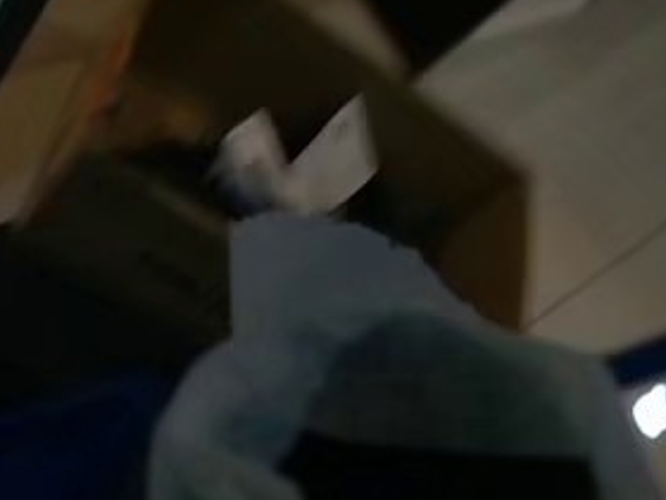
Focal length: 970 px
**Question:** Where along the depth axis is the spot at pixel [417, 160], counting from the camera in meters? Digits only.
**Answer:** 0.965

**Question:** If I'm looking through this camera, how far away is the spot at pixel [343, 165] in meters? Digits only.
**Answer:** 0.897

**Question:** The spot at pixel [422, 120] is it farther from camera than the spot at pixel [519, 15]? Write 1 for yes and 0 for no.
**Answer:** 0

